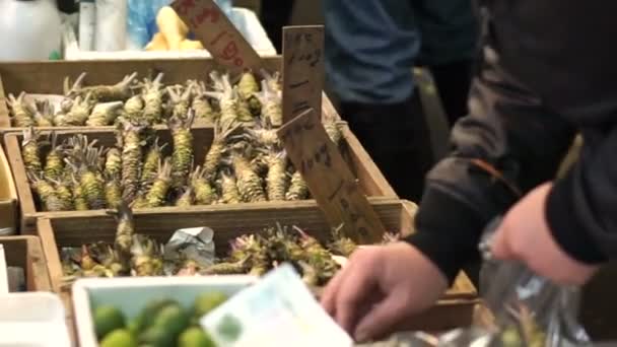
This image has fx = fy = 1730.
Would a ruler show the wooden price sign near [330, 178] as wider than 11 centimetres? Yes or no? No.
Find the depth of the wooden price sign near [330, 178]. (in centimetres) 213.5 centimetres.
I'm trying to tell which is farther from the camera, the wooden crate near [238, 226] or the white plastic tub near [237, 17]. The white plastic tub.
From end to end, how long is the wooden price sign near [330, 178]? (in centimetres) 18.0 centimetres.
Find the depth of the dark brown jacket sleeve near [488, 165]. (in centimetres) 176.8 centimetres.
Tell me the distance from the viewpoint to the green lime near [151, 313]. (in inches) 70.5 inches.
